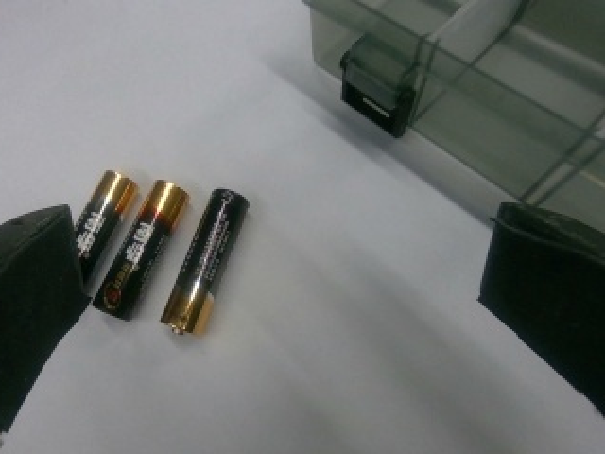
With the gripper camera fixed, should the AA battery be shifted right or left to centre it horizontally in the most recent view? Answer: Right.
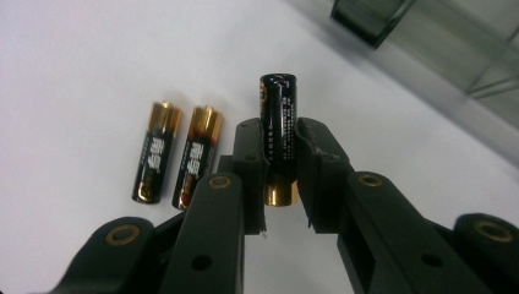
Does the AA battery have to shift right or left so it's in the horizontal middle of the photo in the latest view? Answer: Right.
